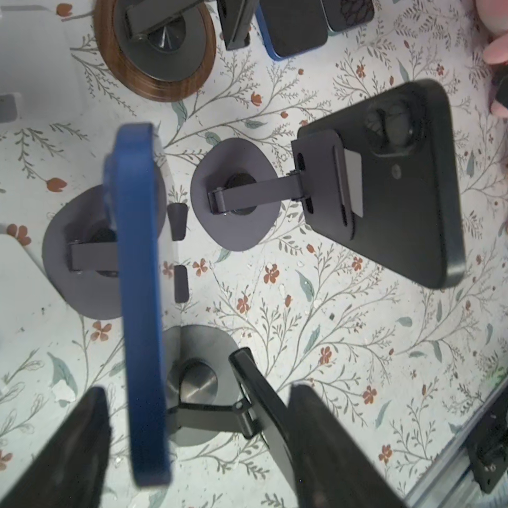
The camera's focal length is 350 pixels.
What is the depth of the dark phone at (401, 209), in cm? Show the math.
True span ≈ 7.1 cm
Edge pixels: (367, 100), (426, 286)
Apparent span = sqrt((426 - 367)^2 + (286 - 100)^2) = 195 px
Depth = focal length * true span / apparent span = 350 * 7.1 / 195 = 12.7 cm
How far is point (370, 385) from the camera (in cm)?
35.2
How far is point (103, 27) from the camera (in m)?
0.240
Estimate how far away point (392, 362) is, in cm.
36.8
